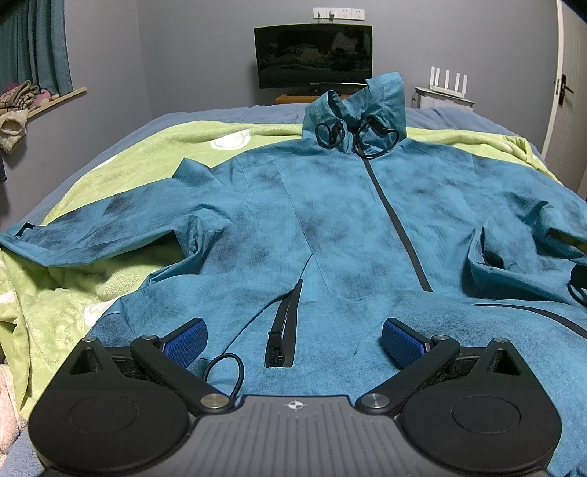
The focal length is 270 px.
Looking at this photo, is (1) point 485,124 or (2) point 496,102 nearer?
(1) point 485,124

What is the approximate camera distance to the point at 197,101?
6.178ft

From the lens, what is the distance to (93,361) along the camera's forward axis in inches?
2.89

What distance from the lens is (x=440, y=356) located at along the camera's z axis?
3.18 inches

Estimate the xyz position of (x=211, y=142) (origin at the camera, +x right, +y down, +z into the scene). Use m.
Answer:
(-0.231, -0.318, 0.697)

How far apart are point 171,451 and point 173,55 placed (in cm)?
249.4

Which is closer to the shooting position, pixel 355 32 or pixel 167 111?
pixel 355 32

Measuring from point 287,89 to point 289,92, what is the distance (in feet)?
0.085

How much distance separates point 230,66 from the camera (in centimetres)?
167.7

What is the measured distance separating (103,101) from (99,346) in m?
2.235

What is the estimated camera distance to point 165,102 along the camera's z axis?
1.901m

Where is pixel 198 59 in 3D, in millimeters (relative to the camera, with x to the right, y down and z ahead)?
(-752, -1542, 1649)

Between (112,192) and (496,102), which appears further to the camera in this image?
(496,102)

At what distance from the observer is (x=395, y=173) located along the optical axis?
0.537 m

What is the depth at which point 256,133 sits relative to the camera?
710 millimetres

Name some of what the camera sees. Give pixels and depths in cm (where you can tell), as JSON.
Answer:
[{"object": "jacket", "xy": [323, 220], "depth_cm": 44.0}, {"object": "green blanket", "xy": [121, 161], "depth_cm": 59.0}, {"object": "monitor", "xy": [314, 55], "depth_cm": 147.0}, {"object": "pocket zip", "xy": [284, 330]}]

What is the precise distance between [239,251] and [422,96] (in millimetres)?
1776

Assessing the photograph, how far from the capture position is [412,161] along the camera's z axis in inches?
22.08
